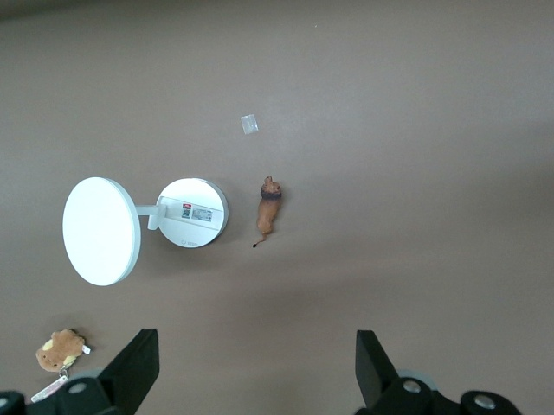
How far off is the tan plush @ (x=61, y=350) from whoever took this picture? I need it in inches. Roughly is fine.
=> 24 inches
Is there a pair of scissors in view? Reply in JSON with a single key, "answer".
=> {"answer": "no"}
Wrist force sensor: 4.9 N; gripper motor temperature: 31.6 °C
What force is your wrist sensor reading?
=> 4.9 N
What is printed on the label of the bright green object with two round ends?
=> The object with two round ends is white, not green, and its label has a small square code and print too small to read.
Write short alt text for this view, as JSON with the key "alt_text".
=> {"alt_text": "A white object with two round ends and two small brown animal figures on a plain grey-beige surface, with dark gripper fingers at the bottom edge."}
